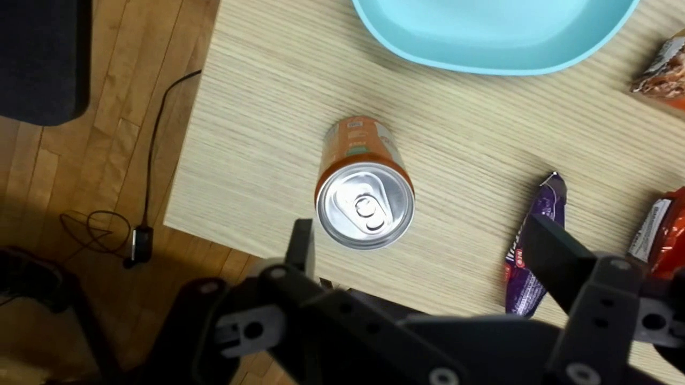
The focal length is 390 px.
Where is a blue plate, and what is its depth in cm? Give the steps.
Location: (493, 34)
Opposite edges: (374, 37), (612, 37)
Size in pixels = 612 − 374 = 238 px
Actual size ≈ 15.6 cm
Depth = focal length × actual size ÷ size in pixels = 390 × 15.6 ÷ 238 = 25.6 cm
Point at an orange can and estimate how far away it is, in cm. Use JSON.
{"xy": [364, 203], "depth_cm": 21.1}
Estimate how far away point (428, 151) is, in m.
0.31
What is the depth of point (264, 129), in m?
0.30
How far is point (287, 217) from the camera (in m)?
0.33
